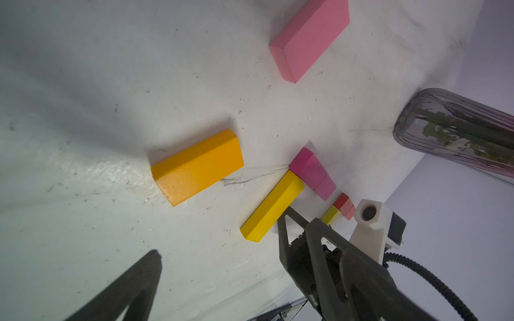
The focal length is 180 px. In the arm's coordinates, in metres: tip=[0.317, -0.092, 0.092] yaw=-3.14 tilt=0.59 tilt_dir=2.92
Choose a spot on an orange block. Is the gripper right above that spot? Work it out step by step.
Orange block: at (197, 166)
Spot straight below the gripper: (209, 190)
Error right in the picture ~ -0.006 m
Error up in the picture ~ 0.024 m
Picture right, in the arm's axes = (cos(yaw), sin(yaw)) = (cos(-3.14), sin(-3.14)) = (-1.000, -0.002)
Picture up, in the arm's axes = (-sin(yaw), cos(yaw)) = (0.002, -1.000)
Move = error right * picture right + error up * picture up = -0.006 * (-1.000, -0.002) + 0.024 * (0.002, -1.000) = (0.006, -0.024) m
Target = tip + move = (0.317, -0.092) + (0.006, -0.024) = (0.323, -0.116) m
Length of the move = sqrt(0.006**2 + (-0.024)**2) = 0.025 m
Lined up (within 0.02 m)? 0.025 >= 0.02, so no
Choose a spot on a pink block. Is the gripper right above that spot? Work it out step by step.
Pink block: at (308, 35)
Spot straight below the gripper: (209, 190)
Error right in the picture ~ 0.081 m
Error up in the picture ~ 0.092 m
Picture right, in the arm's axes = (cos(yaw), sin(yaw)) = (cos(-3.14), sin(-3.14)) = (-1.000, -0.002)
Picture up, in the arm's axes = (-sin(yaw), cos(yaw)) = (0.002, -1.000)
Move = error right * picture right + error up * picture up = 0.081 * (-1.000, -0.002) + 0.092 * (0.002, -1.000) = (-0.081, -0.092) m
Target = tip + move = (0.317, -0.092) + (-0.081, -0.092) = (0.236, -0.184) m
Length of the move = sqrt((-0.081)**2 + (-0.092)**2) = 0.123 m
Lined up (within 0.02 m)? 0.123 >= 0.02, so no
